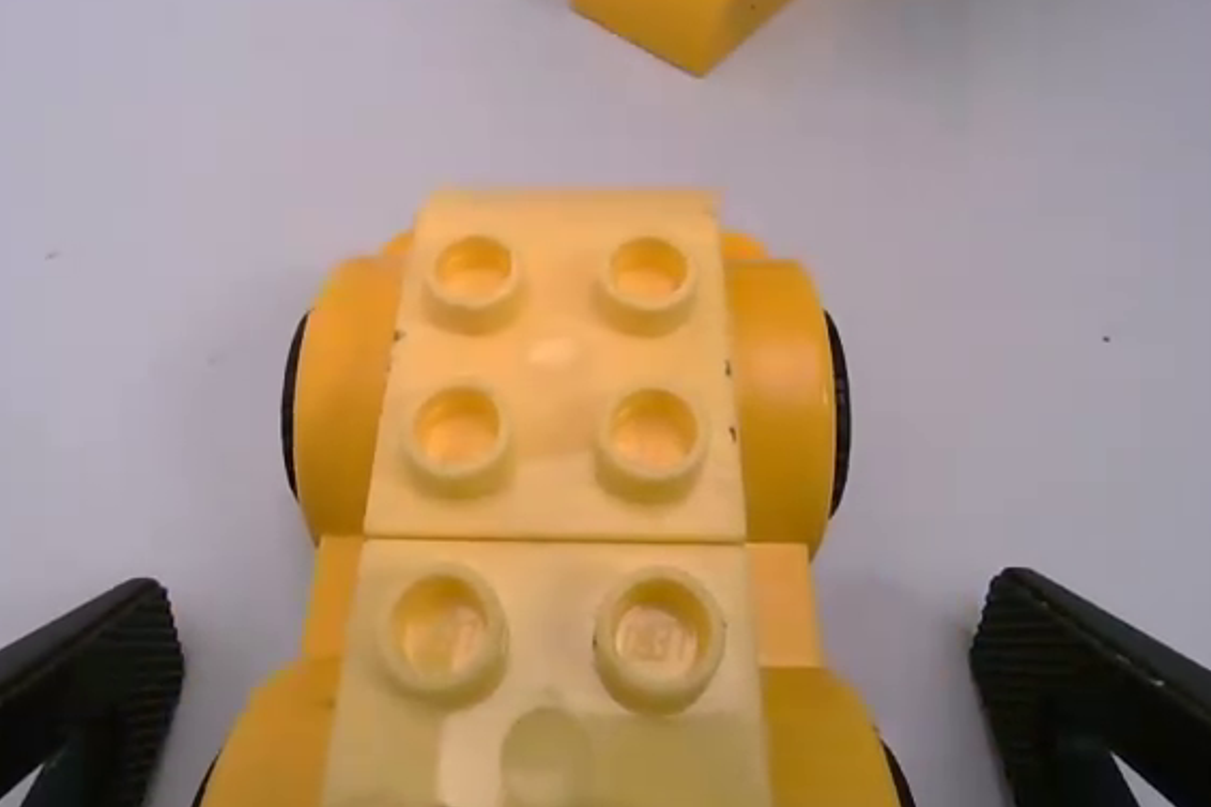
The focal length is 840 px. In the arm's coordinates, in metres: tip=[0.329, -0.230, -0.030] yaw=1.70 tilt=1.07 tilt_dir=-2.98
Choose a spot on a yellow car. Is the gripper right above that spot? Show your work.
Yellow car: pixel (555, 442)
Spot straight below the gripper: (580, 621)
Gap right in the image ≈ 0.000 m
Gap up in the image ≈ 0.006 m
Image right, in the arm's axes = (cos(yaw), sin(yaw)) = (cos(1.70), sin(1.70)) = (-0.129, 0.992)
Image up, in the arm's axes = (-sin(yaw), cos(yaw)) = (-0.992, -0.129)
Move = gap right × image right + gap up × image up = 0.000 × (-0.129, 0.992) + 0.006 × (-0.992, -0.129) = (-0.006, -0.001) m
Target = tip + move = (0.329, -0.230) + (-0.006, -0.001) = (0.323, -0.231) m
Length of the move = √((-0.006)² + (-0.001)²) = 0.006 m
Lined up (within 0.02 m)? 0.006 < 0.02, so yes
